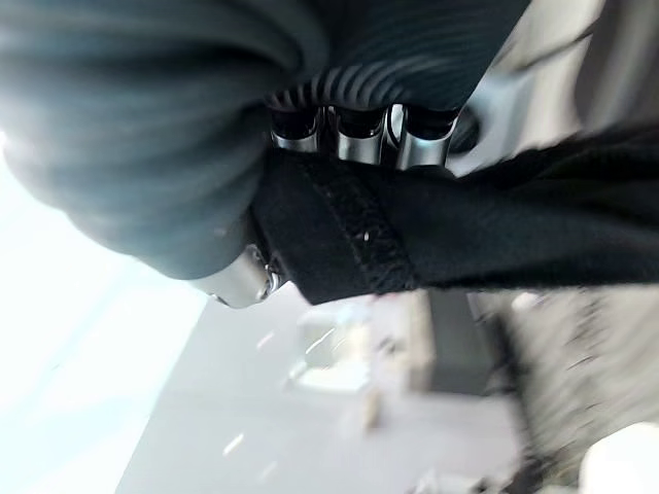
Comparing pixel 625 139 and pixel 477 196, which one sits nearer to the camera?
pixel 477 196

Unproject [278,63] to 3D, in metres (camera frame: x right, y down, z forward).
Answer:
(-0.008, -0.035, 0.056)

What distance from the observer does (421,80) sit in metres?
0.074

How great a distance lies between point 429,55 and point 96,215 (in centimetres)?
7.7

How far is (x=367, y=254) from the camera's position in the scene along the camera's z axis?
3.15 inches

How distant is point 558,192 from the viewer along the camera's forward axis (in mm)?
87

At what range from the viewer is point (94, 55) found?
0.041 metres

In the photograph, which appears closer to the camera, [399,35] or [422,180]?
[399,35]

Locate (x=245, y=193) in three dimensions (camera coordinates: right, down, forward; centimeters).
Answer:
(-1.8, -1.6, 7.5)

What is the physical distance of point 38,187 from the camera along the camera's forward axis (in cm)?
5.7

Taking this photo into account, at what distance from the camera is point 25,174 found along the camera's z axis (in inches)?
2.16

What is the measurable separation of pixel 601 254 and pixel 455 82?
0.192ft

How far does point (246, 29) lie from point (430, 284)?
70mm

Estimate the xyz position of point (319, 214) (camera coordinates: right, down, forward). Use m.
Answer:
(0.000, -0.012, 0.082)

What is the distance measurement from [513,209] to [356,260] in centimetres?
4.2

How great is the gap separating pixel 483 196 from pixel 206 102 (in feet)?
0.228

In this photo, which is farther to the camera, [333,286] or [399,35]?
[333,286]

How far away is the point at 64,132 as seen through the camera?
4.8 centimetres

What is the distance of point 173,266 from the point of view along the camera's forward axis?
0.257 feet

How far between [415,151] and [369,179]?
1.10 inches

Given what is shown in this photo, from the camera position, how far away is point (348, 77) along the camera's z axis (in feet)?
0.235
